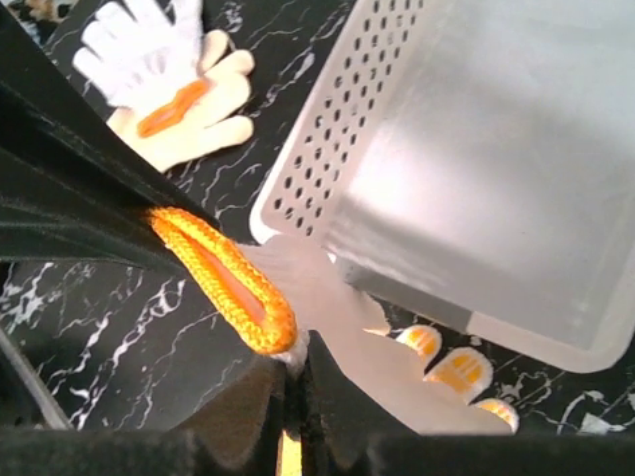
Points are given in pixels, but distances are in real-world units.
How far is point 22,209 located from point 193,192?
343mm

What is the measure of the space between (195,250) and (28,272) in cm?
45.3

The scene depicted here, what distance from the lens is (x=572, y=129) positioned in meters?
0.350

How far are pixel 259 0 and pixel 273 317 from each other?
0.467 meters

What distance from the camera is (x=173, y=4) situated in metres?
0.546

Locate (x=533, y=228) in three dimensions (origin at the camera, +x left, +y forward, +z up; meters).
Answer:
(-0.137, 0.337, 0.006)

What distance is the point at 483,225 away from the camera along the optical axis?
0.351 meters

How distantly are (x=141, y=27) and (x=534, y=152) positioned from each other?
16.53 inches

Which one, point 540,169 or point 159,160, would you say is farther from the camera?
point 159,160

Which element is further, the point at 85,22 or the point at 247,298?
the point at 85,22

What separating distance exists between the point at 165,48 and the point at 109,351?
0.296 meters

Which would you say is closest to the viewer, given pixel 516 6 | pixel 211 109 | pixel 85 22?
pixel 516 6

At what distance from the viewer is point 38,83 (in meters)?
0.121

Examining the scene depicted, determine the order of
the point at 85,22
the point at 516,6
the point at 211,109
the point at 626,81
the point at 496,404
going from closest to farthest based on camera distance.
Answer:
the point at 496,404 → the point at 626,81 → the point at 516,6 → the point at 211,109 → the point at 85,22

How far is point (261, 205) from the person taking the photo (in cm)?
32.1

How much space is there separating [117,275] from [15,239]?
0.322 meters

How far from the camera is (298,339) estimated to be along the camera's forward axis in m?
0.124

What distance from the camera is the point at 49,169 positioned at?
12.6cm

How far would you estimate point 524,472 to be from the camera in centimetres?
3.1

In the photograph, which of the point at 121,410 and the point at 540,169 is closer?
the point at 540,169

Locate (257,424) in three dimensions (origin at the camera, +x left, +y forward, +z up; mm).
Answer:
(9, 79, -29)

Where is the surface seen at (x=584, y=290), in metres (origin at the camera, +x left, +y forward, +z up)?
(-0.159, 0.313, -0.031)

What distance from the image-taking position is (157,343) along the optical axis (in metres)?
0.420
